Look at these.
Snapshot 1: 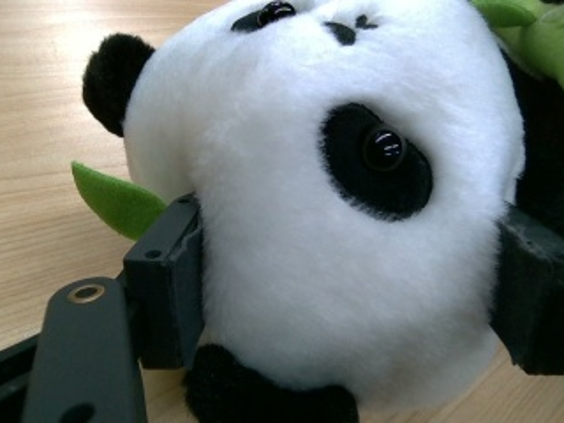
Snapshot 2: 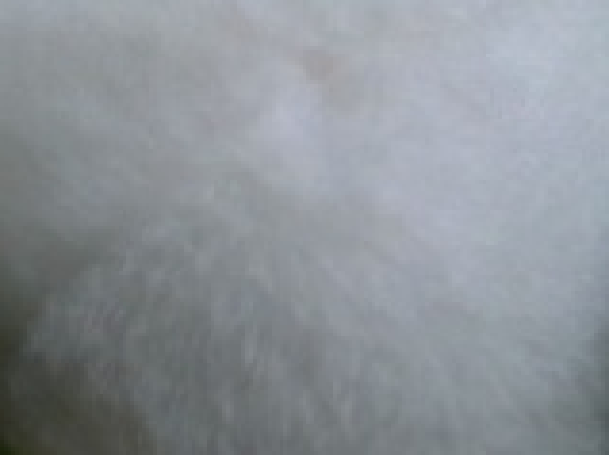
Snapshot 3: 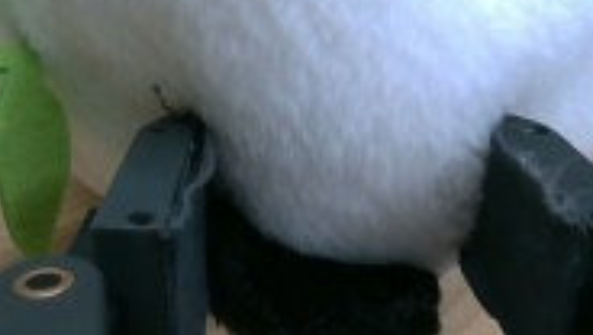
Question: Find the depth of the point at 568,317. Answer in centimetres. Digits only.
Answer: 7.7

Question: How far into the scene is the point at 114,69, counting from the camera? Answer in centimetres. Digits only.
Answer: 9.6

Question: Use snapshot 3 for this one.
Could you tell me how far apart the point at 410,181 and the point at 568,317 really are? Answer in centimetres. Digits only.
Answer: 2.5

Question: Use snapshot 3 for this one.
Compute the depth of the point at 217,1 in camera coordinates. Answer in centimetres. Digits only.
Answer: 9.5

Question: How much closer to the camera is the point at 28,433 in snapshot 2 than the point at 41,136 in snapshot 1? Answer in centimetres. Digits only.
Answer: 9.4

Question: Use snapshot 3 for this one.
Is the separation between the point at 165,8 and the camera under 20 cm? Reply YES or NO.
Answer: YES

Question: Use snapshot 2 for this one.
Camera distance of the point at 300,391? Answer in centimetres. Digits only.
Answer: 8.0

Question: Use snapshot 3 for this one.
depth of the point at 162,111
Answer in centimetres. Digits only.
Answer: 9.8

